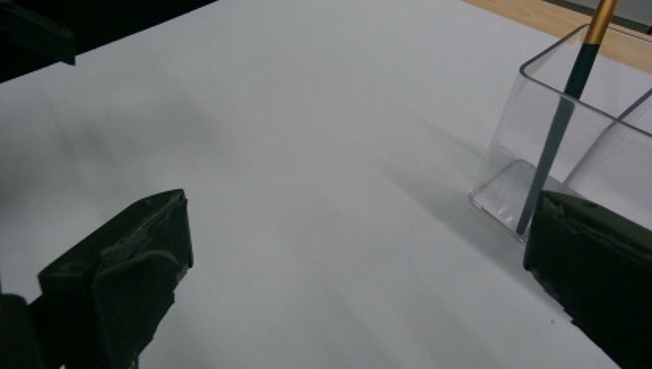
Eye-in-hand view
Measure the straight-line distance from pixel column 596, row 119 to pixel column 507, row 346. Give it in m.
It comes to 0.12 metres.
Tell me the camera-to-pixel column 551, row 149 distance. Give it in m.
Roughly 0.16 metres.
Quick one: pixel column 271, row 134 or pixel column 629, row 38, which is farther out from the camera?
It's pixel column 271, row 134.
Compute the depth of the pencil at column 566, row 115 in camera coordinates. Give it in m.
The camera is 0.14 metres from the pencil at column 566, row 115.
